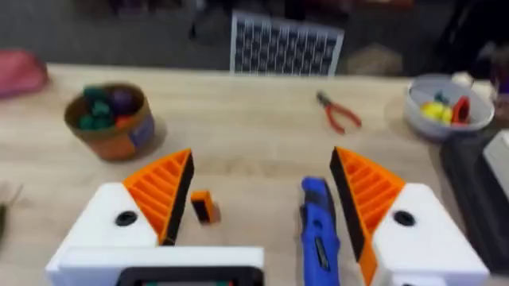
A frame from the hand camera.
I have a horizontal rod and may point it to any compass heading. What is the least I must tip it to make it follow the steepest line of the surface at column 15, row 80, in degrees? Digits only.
71
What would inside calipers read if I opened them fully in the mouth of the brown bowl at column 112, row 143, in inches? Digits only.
4.9
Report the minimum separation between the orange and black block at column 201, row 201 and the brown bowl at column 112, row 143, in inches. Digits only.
7.1
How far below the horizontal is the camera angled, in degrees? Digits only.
49
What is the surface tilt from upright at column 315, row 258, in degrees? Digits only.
68
